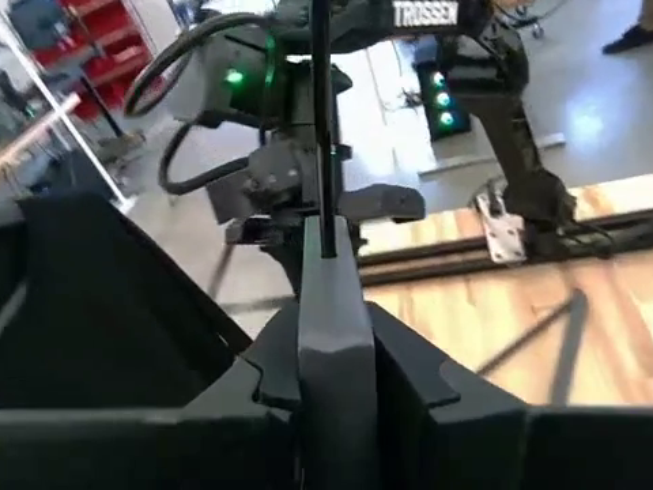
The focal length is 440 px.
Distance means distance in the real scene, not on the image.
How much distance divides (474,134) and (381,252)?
216.2 centimetres

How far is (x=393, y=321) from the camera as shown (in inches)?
3.62

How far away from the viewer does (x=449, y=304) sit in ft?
2.550

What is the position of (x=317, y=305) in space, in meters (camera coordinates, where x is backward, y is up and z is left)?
(-0.082, -0.011, 0.002)

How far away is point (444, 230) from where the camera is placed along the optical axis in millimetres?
912

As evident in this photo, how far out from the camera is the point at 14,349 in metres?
0.346

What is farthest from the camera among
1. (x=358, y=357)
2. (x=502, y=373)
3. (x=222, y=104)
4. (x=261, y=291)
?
(x=261, y=291)

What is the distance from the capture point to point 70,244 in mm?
421

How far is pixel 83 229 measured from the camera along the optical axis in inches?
17.29

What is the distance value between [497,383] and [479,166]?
2.079m

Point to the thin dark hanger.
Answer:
(327, 204)

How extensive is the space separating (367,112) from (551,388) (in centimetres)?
301.3

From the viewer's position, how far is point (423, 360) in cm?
7.5

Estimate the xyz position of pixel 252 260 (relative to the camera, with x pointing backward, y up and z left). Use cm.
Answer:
(-248.5, -8.9, 42.7)

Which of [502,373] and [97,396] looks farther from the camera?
[502,373]

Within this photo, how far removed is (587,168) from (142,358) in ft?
7.638

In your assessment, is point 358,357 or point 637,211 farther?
point 637,211

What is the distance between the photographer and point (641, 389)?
0.582 m
